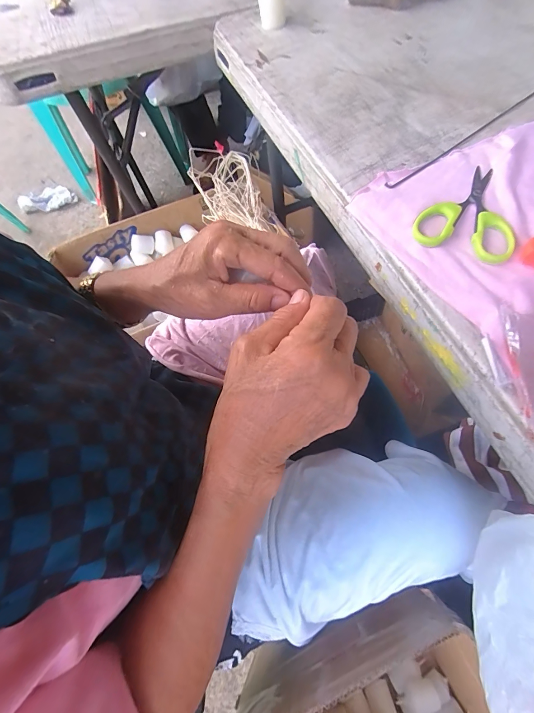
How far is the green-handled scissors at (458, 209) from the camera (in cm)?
27.5
